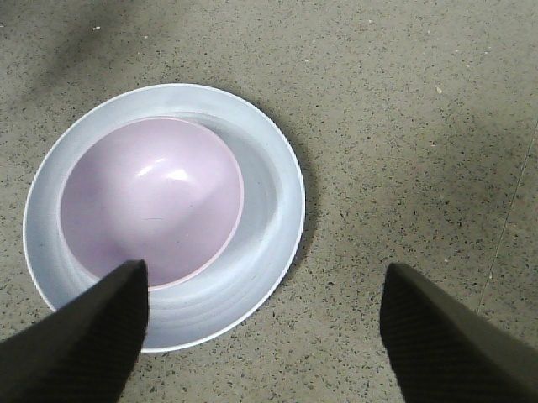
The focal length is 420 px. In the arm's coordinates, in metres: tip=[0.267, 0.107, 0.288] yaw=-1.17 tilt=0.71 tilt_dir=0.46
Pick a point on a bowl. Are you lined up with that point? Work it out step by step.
Bowl: at (152, 195)
Going straight down, the gripper lands at: (275, 319)
Offset right in the image ≈ -0.107 m
Offset up in the image ≈ 0.099 m
Image right, in the arm's axes = (cos(yaw), sin(yaw)) = (cos(-1.17), sin(-1.17)) = (0.390, -0.921)
Image up, in the arm's axes = (-sin(yaw), cos(yaw)) = (0.921, 0.390)
Move = offset right · image right + offset up · image up = -0.107 · (0.390, -0.921) + 0.099 · (0.921, 0.390) = (0.049, 0.137) m
Goal = tip + move = (0.267, 0.107) + (0.049, 0.137) = (0.316, 0.244) m
Distance to move = √(0.049² + 0.137²) = 0.145 m
Lined up (within 0.02 m)? 0.145 ≥ 0.02, so no
